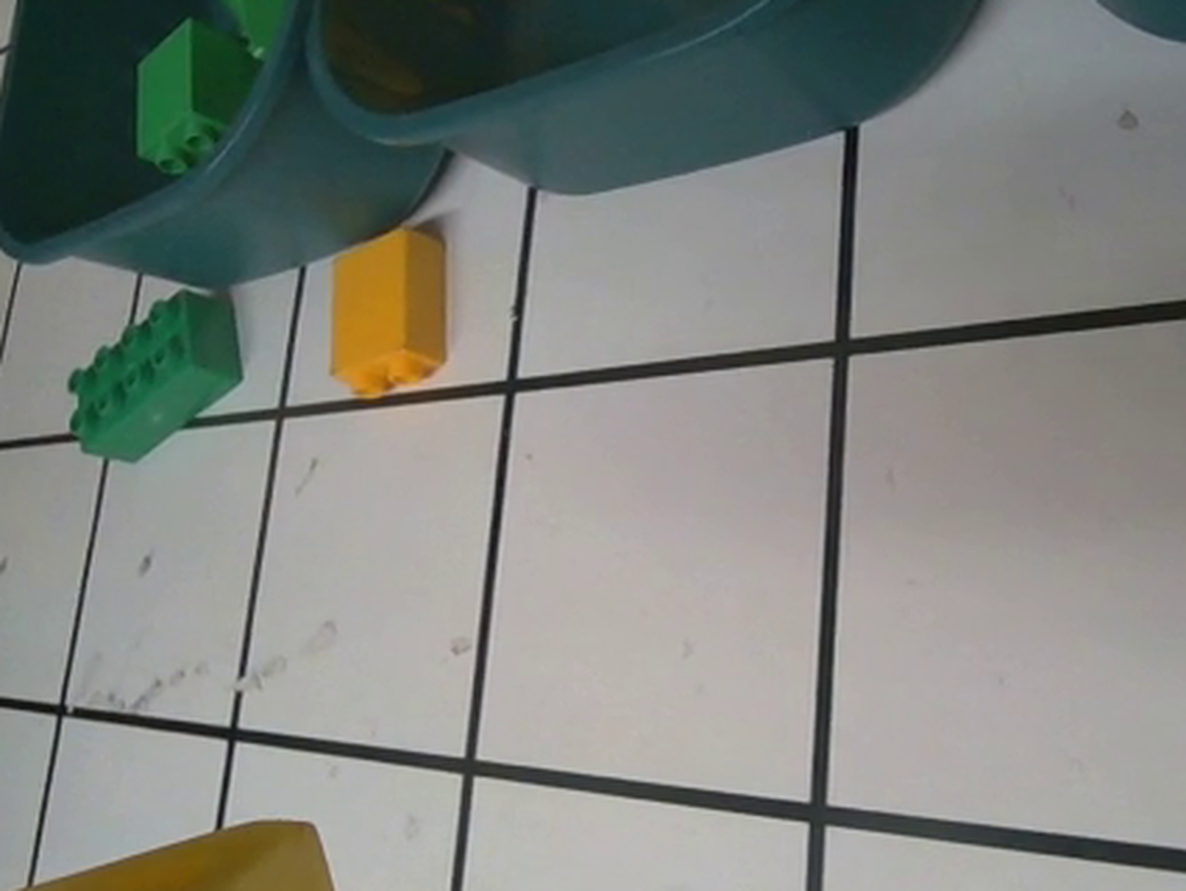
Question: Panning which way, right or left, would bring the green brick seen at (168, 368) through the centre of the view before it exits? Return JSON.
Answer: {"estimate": "left"}

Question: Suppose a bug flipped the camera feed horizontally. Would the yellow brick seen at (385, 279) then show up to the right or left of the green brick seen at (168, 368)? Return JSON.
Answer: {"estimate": "left"}

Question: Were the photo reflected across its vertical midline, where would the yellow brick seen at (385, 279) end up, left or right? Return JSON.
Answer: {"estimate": "right"}

